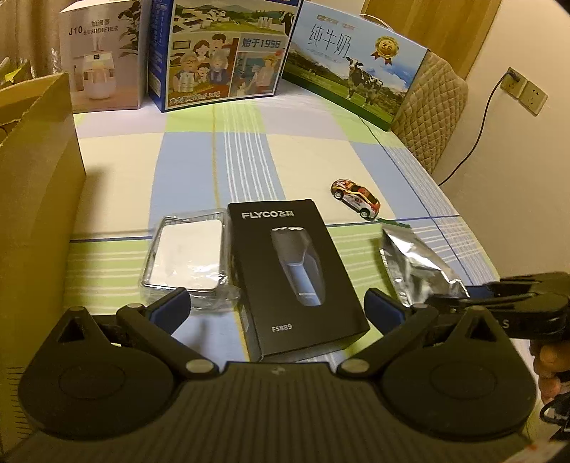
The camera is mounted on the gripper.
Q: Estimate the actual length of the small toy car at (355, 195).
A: 6.4 cm
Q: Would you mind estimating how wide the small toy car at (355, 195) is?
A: 2.8 cm
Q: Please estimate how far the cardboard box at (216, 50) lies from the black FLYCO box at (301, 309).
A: 36.8 cm
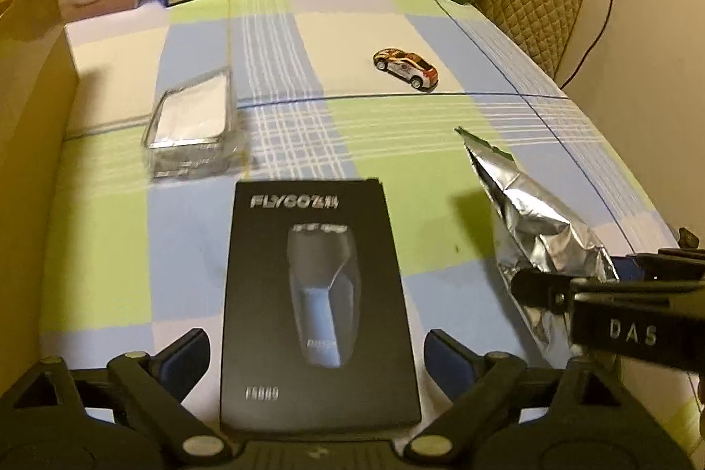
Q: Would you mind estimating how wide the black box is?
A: 7.7 cm
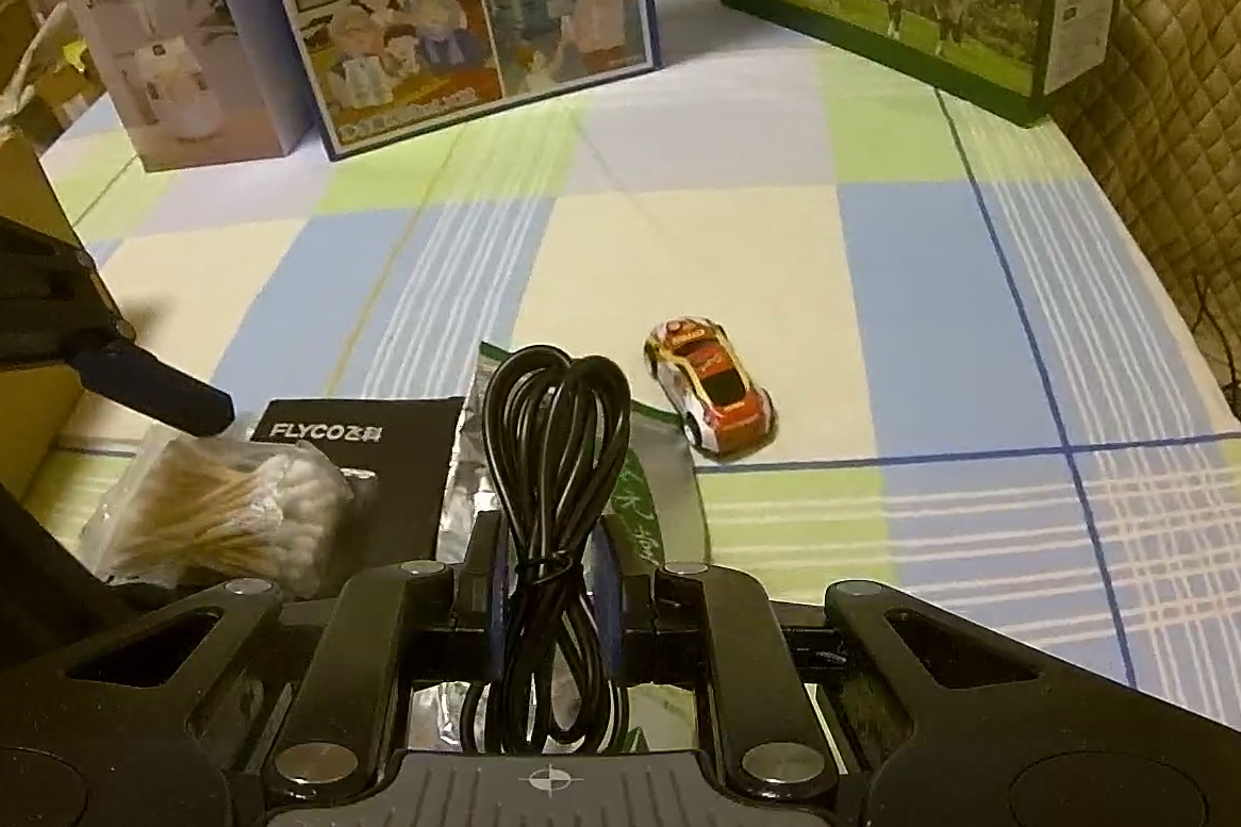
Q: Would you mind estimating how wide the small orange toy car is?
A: 2.9 cm
